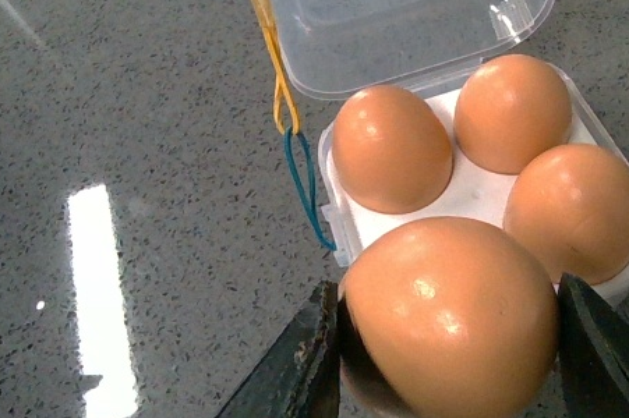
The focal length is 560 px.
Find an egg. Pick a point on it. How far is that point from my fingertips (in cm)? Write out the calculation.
Where the fingertips would meet: pixel (434, 298), depth: about 10.0 cm
Egg: pixel (515, 105), depth: about 18.7 cm
Ahead = object depth - fingertip depth = 18.7 - 10.0 = 8.7 cm
Right of the fingertips: about 3.4 cm
Down from the fingertips: about -4.6 cm
Total distance = sqrt(ahead^2 + right^2 + down^2) = sqrt(8.7^2 + 3.4^2 + (-4.6)^2) = 10.4 cm
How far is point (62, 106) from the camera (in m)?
0.291
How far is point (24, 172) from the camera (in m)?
0.268
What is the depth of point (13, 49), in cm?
32.3
